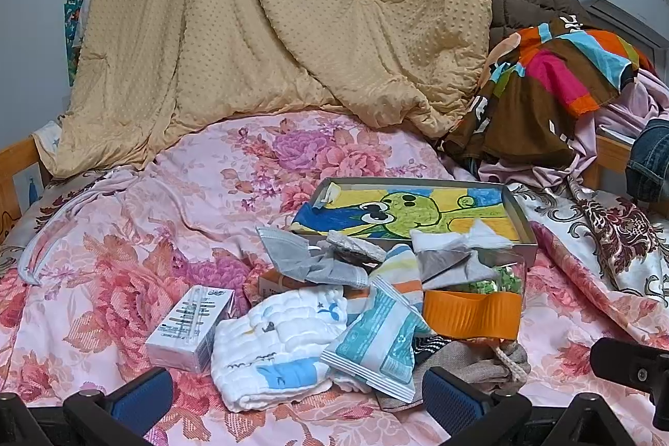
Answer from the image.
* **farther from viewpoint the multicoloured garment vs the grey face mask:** multicoloured garment
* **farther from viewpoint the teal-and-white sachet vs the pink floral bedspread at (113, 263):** pink floral bedspread
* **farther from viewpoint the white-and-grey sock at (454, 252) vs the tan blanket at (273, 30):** tan blanket
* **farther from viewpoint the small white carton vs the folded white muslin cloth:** small white carton
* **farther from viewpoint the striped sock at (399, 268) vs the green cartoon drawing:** green cartoon drawing
